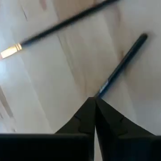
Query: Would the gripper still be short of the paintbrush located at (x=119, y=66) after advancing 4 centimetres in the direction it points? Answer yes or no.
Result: no
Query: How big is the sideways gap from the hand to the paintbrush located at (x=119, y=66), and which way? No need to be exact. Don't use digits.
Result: two centimetres to the right
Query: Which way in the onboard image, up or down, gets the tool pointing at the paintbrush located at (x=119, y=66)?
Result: up
